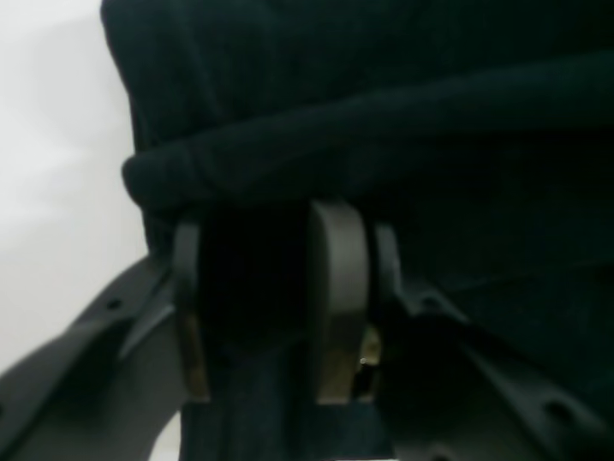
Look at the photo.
Comparing pixel 351,290 with pixel 527,41, the object at greater depth is pixel 527,41.
The straight-line distance between pixel 527,41 and pixel 351,290 is 77 millimeters.
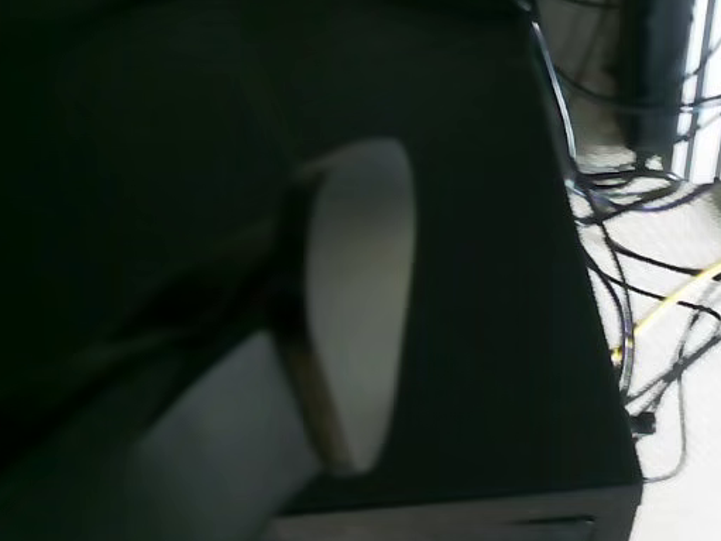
Comparing pixel 333,64 with pixel 407,523, the object at greater depth is pixel 333,64.
The straight-line distance between pixel 100,102 and pixel 40,26 is 113 millimeters.
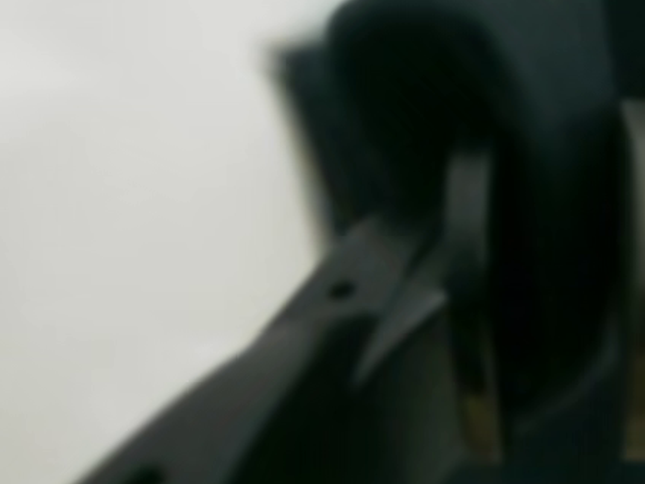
Comparing pixel 85,122 with pixel 303,15, the object at greater depth is pixel 85,122.
The straight-line distance between pixel 303,15 and pixel 6,315 is 100 millimeters.
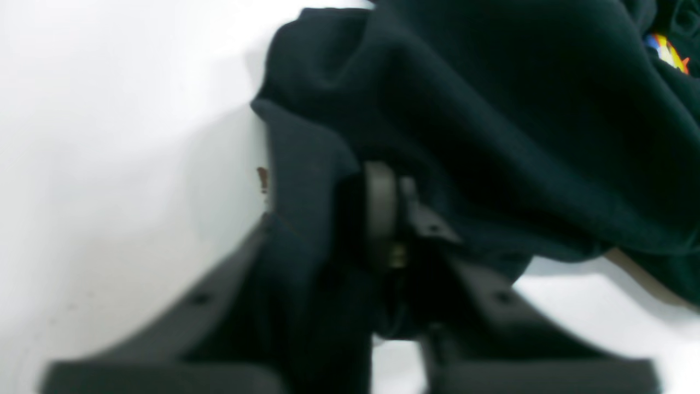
The straight-line distance between pixel 563,373 and pixel 468,373 is 13 millimeters.
